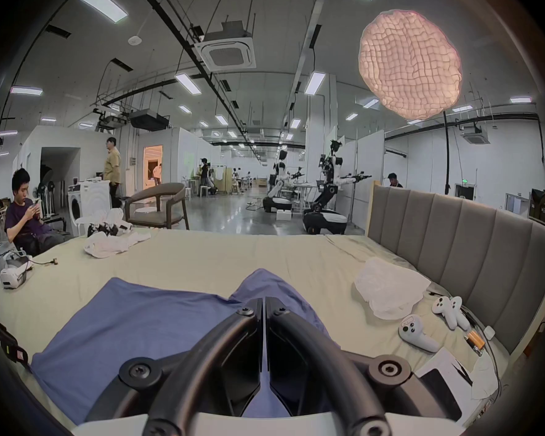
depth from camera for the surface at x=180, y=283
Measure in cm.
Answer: 48.9 cm.
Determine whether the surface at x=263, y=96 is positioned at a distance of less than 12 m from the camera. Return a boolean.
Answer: True
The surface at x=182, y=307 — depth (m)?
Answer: Maybe 0.382 m.
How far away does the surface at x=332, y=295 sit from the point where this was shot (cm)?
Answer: Estimated at 48.5 cm.
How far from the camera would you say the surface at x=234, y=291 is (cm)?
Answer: The camera is 48.9 cm from the surface at x=234, y=291.
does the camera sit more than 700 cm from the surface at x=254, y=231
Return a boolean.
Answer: False
